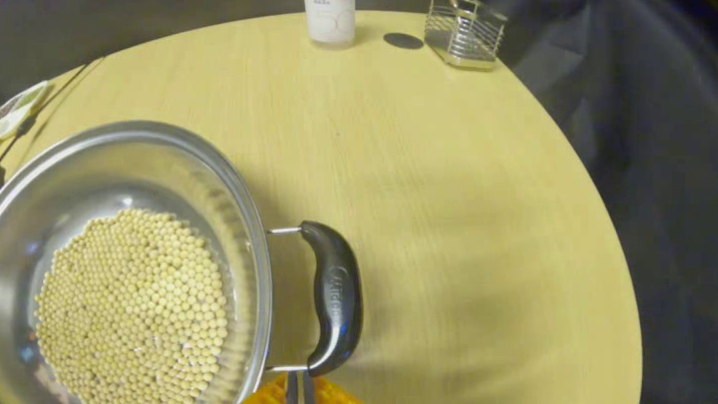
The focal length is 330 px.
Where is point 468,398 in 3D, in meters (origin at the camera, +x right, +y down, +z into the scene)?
(0.082, 0.142, 0.168)

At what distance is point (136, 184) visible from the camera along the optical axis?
0.20 m

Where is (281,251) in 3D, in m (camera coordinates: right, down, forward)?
(-0.053, 0.038, 0.214)

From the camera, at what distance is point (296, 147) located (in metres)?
0.27

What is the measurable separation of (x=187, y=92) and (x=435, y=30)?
0.32 meters

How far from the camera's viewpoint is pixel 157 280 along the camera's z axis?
7.42 inches

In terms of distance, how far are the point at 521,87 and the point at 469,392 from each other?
40.3 centimetres

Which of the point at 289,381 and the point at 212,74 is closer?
the point at 289,381

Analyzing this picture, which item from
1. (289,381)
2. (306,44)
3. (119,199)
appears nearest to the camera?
(289,381)

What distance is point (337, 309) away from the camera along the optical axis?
134mm

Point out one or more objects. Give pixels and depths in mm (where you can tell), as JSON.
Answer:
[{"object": "steel pot", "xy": [109, 304], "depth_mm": 172}, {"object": "wire holder", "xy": [465, 30]}]

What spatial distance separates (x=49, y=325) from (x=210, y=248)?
0.17 m

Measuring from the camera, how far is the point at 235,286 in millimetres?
189

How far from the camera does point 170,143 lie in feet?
0.58

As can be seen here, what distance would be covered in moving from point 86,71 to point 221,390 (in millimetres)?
589

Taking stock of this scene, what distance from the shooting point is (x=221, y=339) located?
0.17 m

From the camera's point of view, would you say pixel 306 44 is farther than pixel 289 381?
Yes

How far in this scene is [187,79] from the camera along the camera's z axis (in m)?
0.33
